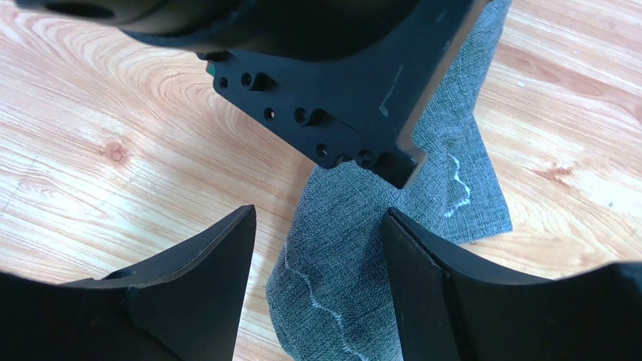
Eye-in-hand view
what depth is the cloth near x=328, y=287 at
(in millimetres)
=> 139
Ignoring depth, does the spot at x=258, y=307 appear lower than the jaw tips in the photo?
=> yes
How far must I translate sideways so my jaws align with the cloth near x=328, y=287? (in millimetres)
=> 6 right
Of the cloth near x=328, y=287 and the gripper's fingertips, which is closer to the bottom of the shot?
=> the cloth near x=328, y=287
